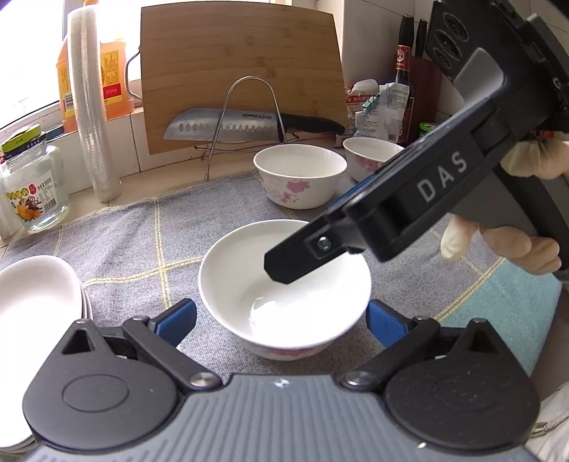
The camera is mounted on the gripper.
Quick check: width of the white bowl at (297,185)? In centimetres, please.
Approx. 8.8 centimeters.

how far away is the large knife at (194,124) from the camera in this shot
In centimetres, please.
Approx. 33.5 centimeters.

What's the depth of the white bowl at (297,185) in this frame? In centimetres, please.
Approx. 27.0 centimeters.

